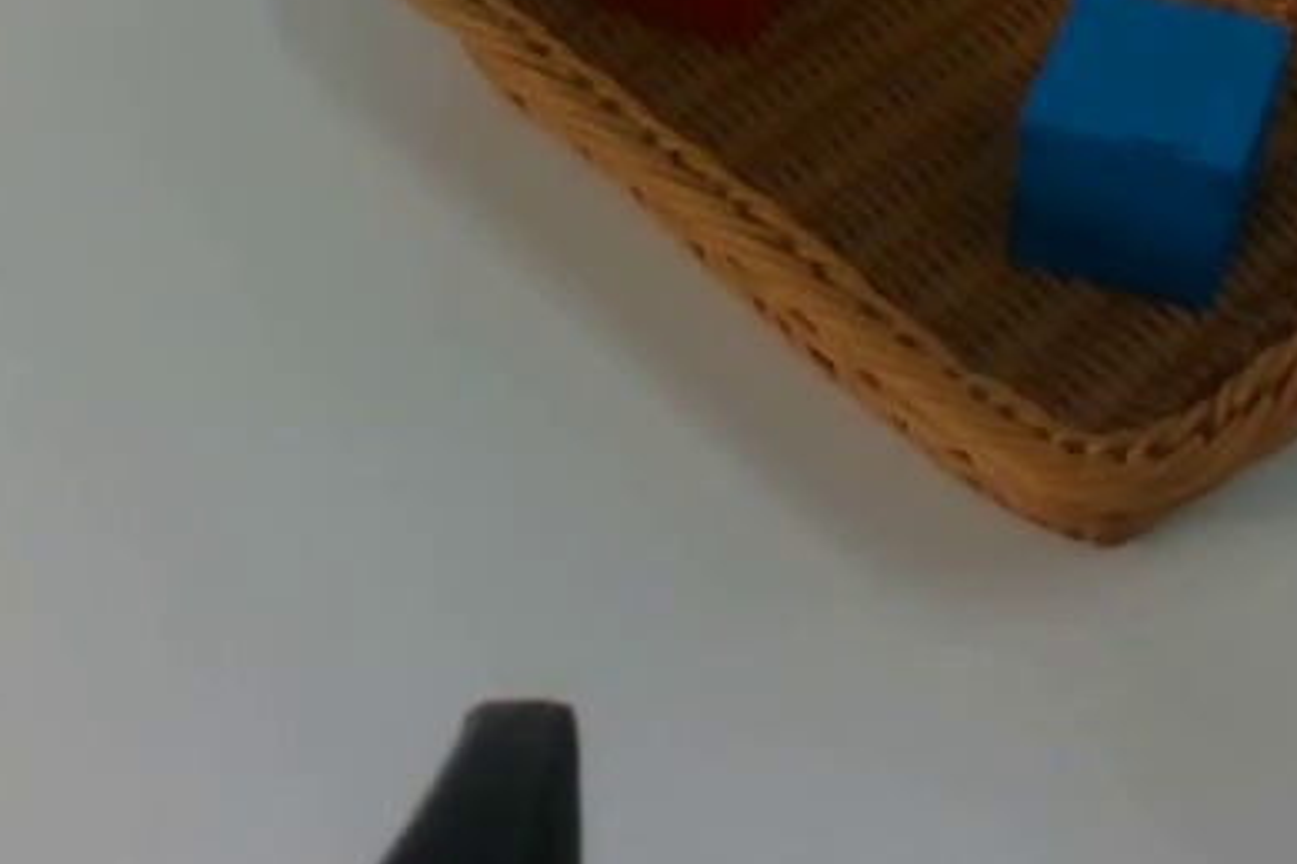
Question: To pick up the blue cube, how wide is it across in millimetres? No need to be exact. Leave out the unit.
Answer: 51

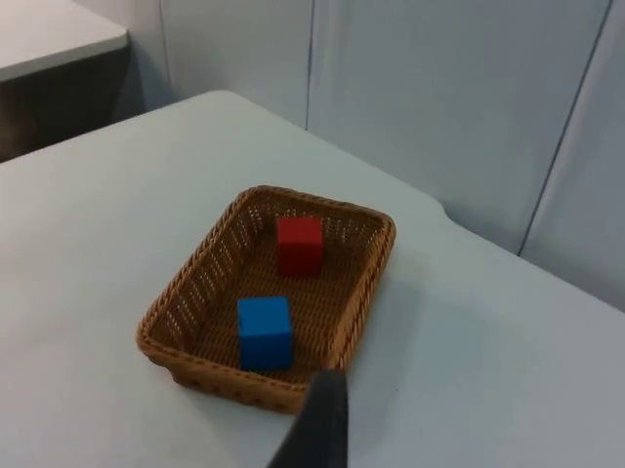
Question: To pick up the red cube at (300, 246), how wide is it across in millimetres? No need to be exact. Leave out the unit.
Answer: 49

